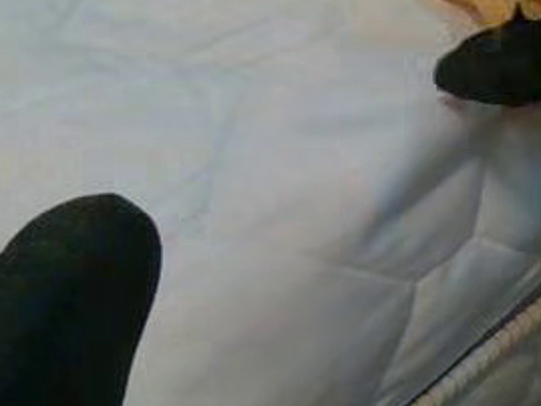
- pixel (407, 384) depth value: 0.332 m
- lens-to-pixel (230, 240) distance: 0.298 m
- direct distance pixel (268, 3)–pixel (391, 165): 0.104 m
